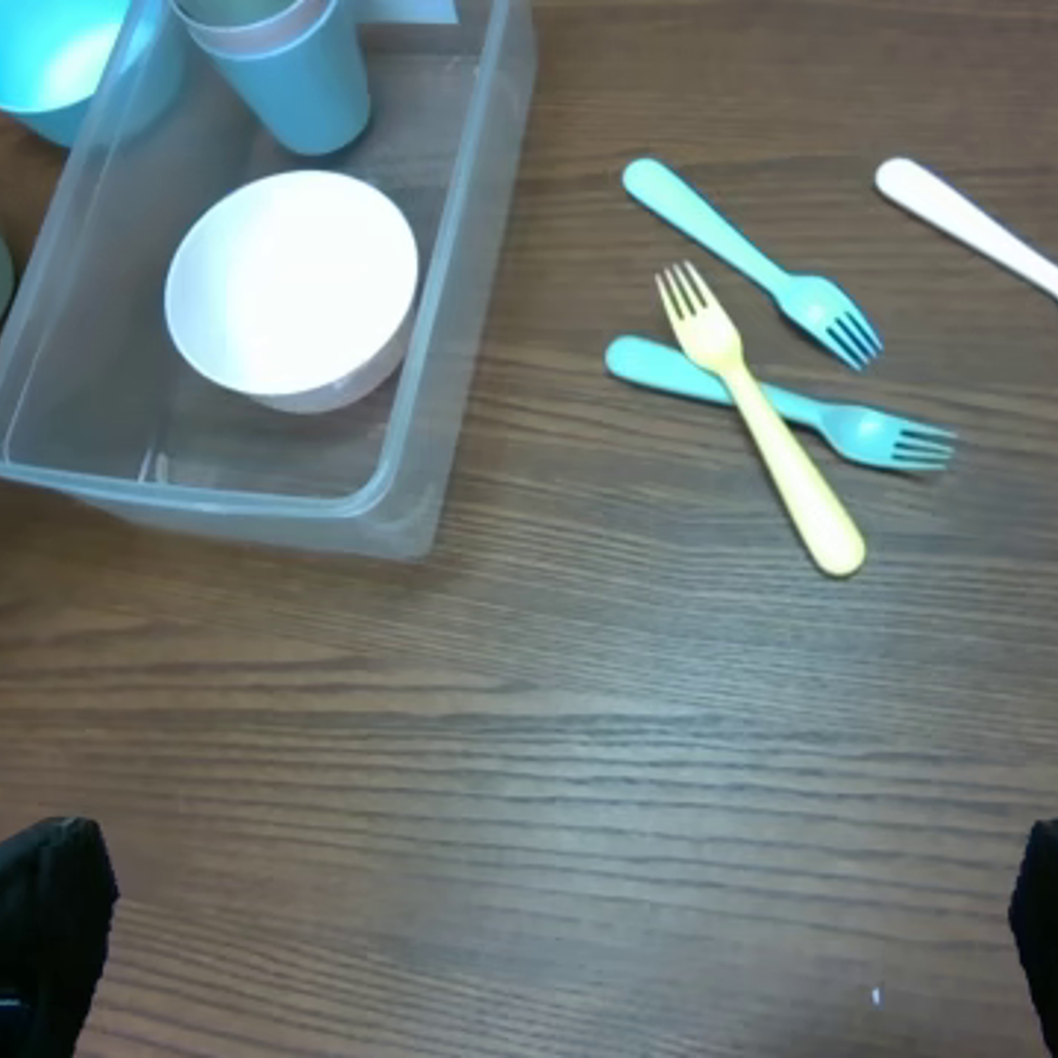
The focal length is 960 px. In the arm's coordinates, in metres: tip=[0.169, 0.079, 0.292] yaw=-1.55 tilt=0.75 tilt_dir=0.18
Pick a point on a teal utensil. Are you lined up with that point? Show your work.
Teal utensil: pixel (812, 298)
Going straight down, the gripper lands at: (661, 846)
Gap right in the image: about 0.077 m
Gap up in the image: about 0.239 m
Image right, in the arm's axes = (cos(yaw), sin(yaw)) = (cos(-1.55), sin(-1.55)) = (0.021, -1.000)
Image up, in the arm's axes = (-sin(yaw), cos(yaw)) = (1.000, 0.021)
Move = gap right * image right + gap up * image up = 0.077 * (0.021, -1.000) + 0.239 * (1.000, 0.021) = (0.241, -0.072) m
Target = tip + move = (0.169, 0.079) + (0.241, -0.072) = (0.410, 0.007) m
Distance to move = sqrt(0.241^2 + (-0.072)^2) = 0.252 m
Lined up (within 0.02 m)? 0.252 >= 0.02, so no
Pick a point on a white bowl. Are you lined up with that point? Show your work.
White bowl: pixel (292, 283)
Going straight down, the gripper lands at: (661, 846)
Gap right in the image: about -0.171 m
Gap up in the image: about 0.261 m
Image right, in the arm's axes = (cos(yaw), sin(yaw)) = (cos(-1.55), sin(-1.55)) = (0.021, -1.000)
Image up, in the arm's axes = (-sin(yaw), cos(yaw)) = (1.000, 0.021)
Move = gap right * image right + gap up * image up = -0.171 * (0.021, -1.000) + 0.261 * (1.000, 0.021) = (0.257, 0.176) m
Target = tip + move = (0.169, 0.079) + (0.257, 0.176) = (0.426, 0.255) m
Distance to move = sqrt(0.257^2 + 0.176^2) = 0.311 m
Lined up (within 0.02 m)? 0.311 >= 0.02, so no
